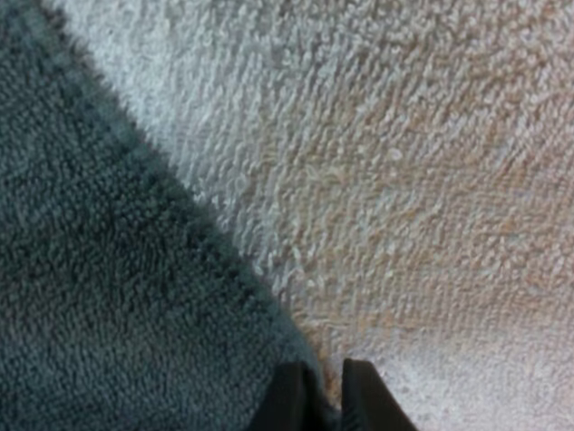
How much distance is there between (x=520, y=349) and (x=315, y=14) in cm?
11.3

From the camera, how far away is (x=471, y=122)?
0.134 metres

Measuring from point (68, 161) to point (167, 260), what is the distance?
0.032m

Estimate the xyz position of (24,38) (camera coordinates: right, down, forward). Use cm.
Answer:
(-5.4, -3.7, 11.7)

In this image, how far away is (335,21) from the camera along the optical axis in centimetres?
12.2

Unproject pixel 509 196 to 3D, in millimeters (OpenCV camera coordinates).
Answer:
(57, -5, 143)

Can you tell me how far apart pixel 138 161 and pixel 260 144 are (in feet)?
0.092

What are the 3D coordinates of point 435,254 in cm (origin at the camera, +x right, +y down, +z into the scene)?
(4.0, 1.0, 14.7)

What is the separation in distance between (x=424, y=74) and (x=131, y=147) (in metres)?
0.069

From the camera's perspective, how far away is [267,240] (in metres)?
0.135

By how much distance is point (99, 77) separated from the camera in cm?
12.2

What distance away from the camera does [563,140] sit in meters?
0.138

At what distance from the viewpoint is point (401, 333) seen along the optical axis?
15.7 cm

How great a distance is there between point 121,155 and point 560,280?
0.399 feet

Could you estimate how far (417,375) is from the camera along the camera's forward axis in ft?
0.542

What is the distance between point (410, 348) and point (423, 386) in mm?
17

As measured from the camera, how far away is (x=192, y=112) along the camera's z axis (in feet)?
0.416

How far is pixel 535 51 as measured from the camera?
0.424 ft
